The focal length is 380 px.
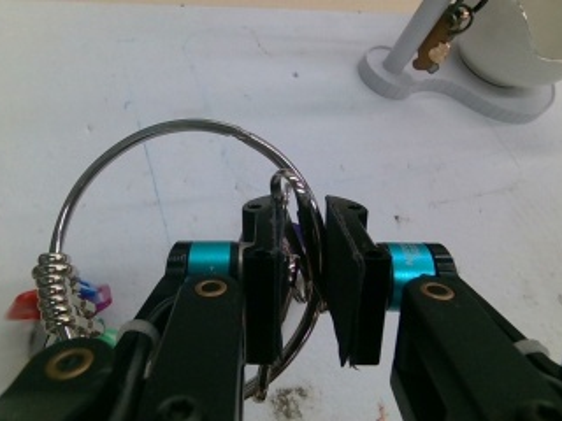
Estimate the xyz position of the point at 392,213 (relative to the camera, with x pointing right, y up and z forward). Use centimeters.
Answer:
(8.5, -0.2, 29.5)

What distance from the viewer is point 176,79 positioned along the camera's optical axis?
0.30 m

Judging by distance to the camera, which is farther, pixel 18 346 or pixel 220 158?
pixel 220 158

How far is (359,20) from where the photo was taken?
0.41 meters

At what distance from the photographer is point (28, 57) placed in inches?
10.42

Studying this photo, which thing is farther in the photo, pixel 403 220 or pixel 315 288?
pixel 403 220

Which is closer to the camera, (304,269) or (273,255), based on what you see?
(273,255)

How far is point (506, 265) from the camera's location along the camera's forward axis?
0.30m

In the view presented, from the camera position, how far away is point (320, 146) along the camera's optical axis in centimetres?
30.7

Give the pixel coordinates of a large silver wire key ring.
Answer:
[157,146]

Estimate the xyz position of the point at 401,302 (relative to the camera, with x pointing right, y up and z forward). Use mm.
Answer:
(23, -18, 74)

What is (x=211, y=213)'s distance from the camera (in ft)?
0.81

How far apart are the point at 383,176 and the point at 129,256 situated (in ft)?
0.67

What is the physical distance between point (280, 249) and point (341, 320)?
0.02 metres

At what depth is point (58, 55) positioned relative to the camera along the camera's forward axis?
10.76 inches

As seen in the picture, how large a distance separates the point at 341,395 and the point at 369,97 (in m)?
0.26

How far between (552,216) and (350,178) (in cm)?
20.0

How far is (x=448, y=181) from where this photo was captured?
1.092ft
